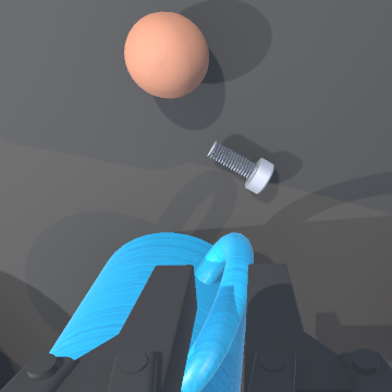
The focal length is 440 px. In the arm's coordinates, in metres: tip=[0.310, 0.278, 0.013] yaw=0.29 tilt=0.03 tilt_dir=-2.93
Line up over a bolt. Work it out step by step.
Bolt: pixel (244, 167)
Where the gripper would land: (244, 163)
Error right in the image ~ -0.001 m
Error up in the image ~ -0.002 m
Image right, in the arm's axes = (cos(yaw), sin(yaw)) = (cos(0.29), sin(0.29)) = (0.958, 0.286)
Image up, in the arm's axes = (-sin(yaw), cos(yaw)) = (-0.286, 0.958)
Move = error right * image right + error up * image up = -0.001 * (0.958, 0.286) + (-0.002) * (-0.286, 0.958) = (0.000, -0.002) m
New position = tip + move = (0.310, 0.278) + (0.000, -0.002) = (0.310, 0.276) m
Length of the move = sqrt(0.000**2 + (-0.002)**2) = 0.002 m
Lined up to begin with (within 0.02 m)? 0.002 < 0.02, so yes
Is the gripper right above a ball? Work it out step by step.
Ball: pixel (167, 55)
Where the gripper would land: (244, 163)
Error right in the image ~ -0.024 m
Error up in the image ~ 0.048 m
Image right, in the arm's axes = (cos(yaw), sin(yaw)) = (cos(0.29), sin(0.29)) = (0.958, 0.286)
Image up, in the arm's axes = (-sin(yaw), cos(yaw)) = (-0.286, 0.958)
Move = error right * image right + error up * image up = -0.024 * (0.958, 0.286) + 0.048 * (-0.286, 0.958) = (-0.037, 0.039) m
New position = tip + move = (0.310, 0.278) + (-0.037, 0.039) = (0.273, 0.317) m
Length of the move = sqrt((-0.037)**2 + 0.039**2) = 0.054 m
Lined up (within 0.02 m)? 0.054 >= 0.02, so no
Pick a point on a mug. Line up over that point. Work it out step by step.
Mug: pixel (130, 281)
Where the gripper would land: (244, 163)
Error right in the image ~ -0.046 m
Error up in the image ~ -0.039 m
Image right, in the arm's axes = (cos(yaw), sin(yaw)) = (cos(0.29), sin(0.29)) = (0.958, 0.286)
Image up, in the arm's axes = (-sin(yaw), cos(yaw)) = (-0.286, 0.958)
Move = error right * image right + error up * image up = -0.046 * (0.958, 0.286) + (-0.039) * (-0.286, 0.958) = (-0.033, -0.051) m
New position = tip + move = (0.310, 0.278) + (-0.033, -0.051) = (0.277, 0.227) m
Length of the move = sqrt((-0.033)**2 + (-0.051)**2) = 0.061 m
Lined up to begin with (within 0.02 m)? 0.061 >= 0.02, so no
